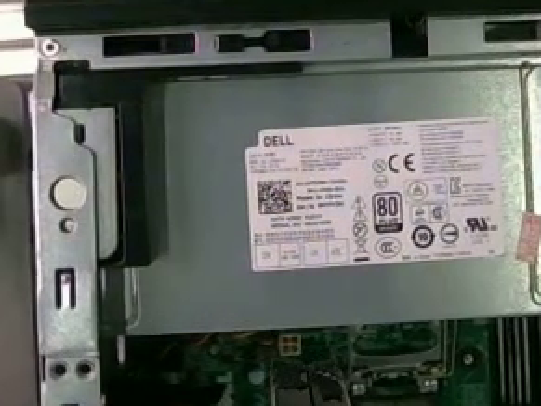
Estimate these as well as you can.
Operator: Check the length of the white sticker at 395,190. (Unit: cm) Round it. Say it as you would aloud.
Robot: eight centimetres
Operator: What would you say the width of the white sticker at 395,190 is? (Unit: cm) Round it. Say it as you would aloud.
Robot: four centimetres
Operator: I'd like the distance from the camera to the white sticker at 395,190. (Unit: cm) Round it. Say it as you would aloud.
Robot: twenty-two centimetres
